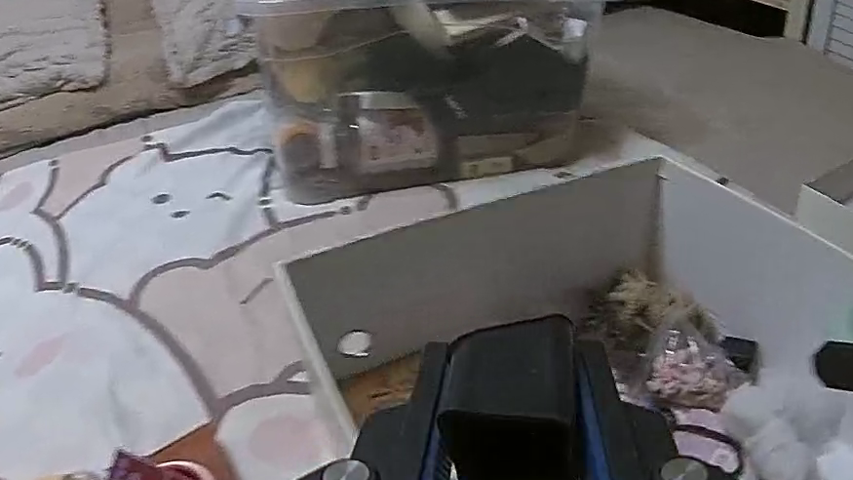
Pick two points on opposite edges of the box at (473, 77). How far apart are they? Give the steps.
True size: about 33.3 cm
Opposite edges: (268, 101), (588, 65)
Apparent size = sqrt((588 - 268)^2 + (101 - 65)^2) = 322 px
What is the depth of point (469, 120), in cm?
60.0
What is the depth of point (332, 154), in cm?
56.8
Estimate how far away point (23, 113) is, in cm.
63.1
